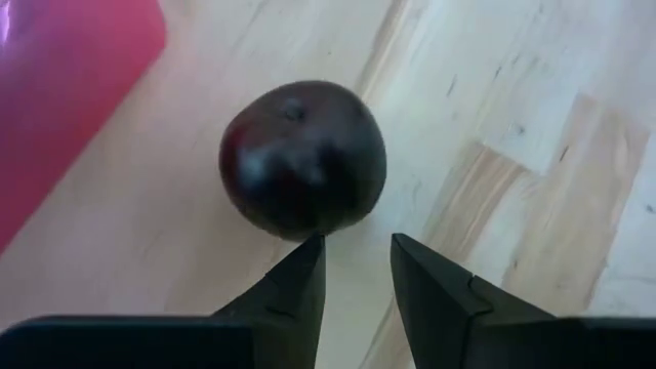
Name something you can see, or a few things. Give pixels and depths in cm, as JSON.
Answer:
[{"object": "dark plum", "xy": [303, 159], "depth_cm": 9.7}]

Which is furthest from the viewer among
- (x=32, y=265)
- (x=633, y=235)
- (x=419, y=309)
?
(x=633, y=235)

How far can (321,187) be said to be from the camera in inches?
3.91

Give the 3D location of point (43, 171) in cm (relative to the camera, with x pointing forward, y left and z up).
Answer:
(12.8, 11.2, 0.6)

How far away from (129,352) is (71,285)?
0.13 m

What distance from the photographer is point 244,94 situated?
150 mm

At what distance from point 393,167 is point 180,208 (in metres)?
0.10

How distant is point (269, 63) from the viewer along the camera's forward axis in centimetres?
15.2

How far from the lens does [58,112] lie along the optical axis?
0.12 metres

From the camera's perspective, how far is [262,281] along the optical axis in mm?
72

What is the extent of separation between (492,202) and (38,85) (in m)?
0.18

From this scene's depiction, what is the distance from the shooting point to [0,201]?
0.386ft

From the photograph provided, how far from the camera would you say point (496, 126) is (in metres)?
0.16

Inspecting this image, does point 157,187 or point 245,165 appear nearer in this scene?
point 245,165

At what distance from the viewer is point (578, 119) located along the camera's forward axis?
0.16 metres

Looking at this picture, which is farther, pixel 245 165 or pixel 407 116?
pixel 407 116

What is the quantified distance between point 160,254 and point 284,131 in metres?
0.08

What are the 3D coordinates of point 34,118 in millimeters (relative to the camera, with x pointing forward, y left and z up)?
(109, 98, 23)
